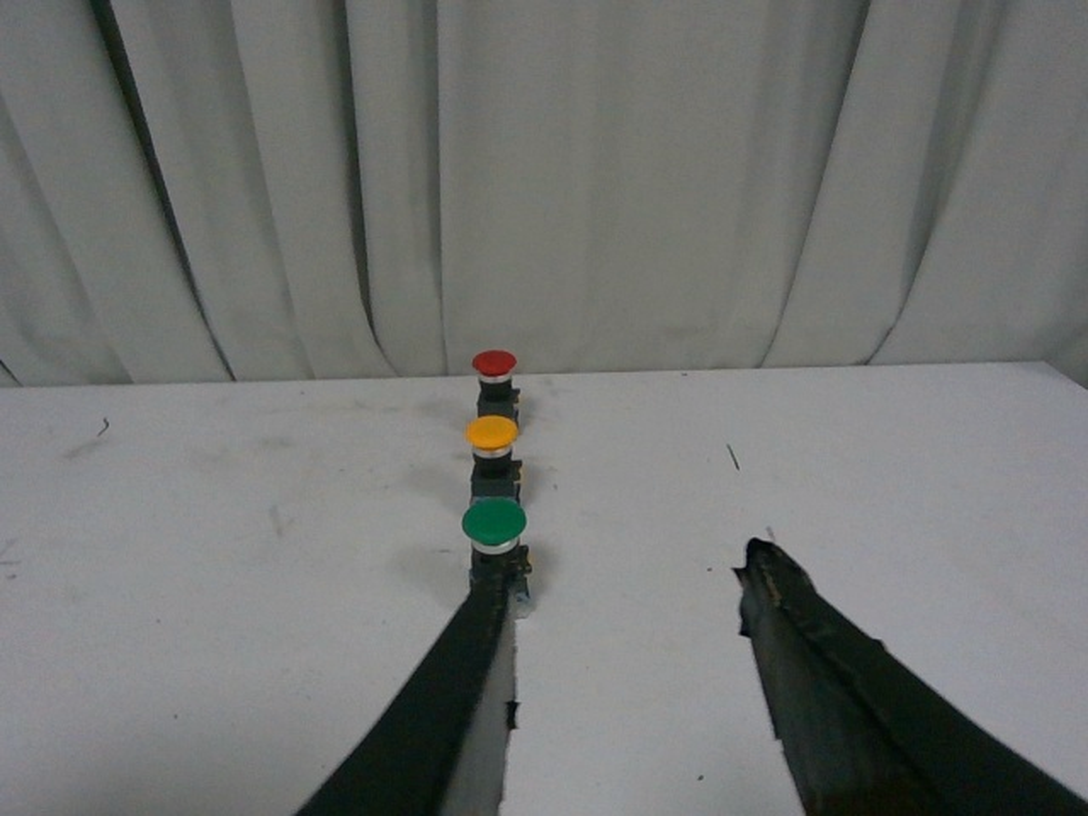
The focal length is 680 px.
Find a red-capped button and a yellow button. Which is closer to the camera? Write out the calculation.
Red-capped button: at (493, 364), depth ≈ 58.6 cm
Yellow button: at (488, 432), depth ≈ 48.5 cm
Depths: 48.5 < 58.6
Closer: yellow button
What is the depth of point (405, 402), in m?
0.682
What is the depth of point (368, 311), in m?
0.672
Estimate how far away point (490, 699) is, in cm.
8.0
